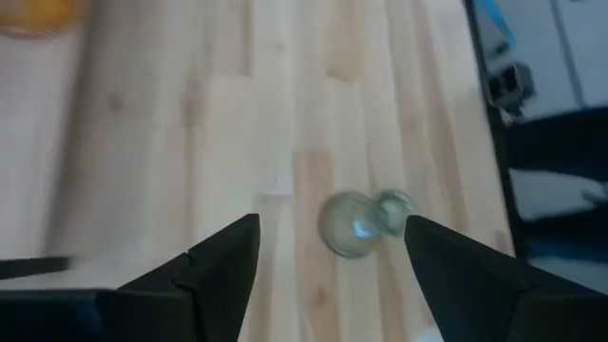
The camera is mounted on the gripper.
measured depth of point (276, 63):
345 millimeters
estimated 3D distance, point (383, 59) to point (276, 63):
140 millimeters
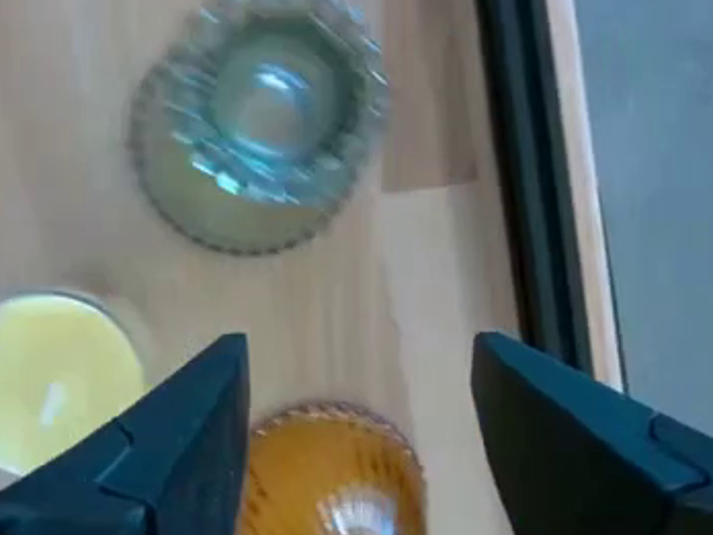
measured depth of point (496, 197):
269 millimeters
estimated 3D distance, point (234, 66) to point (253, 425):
128 millimeters
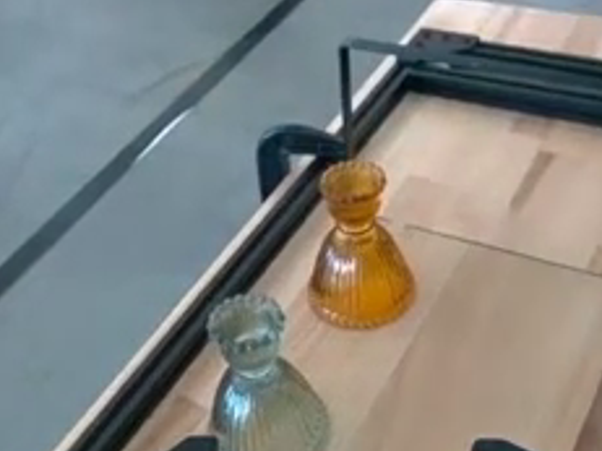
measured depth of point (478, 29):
862 millimeters
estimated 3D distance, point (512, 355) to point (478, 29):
454 millimeters
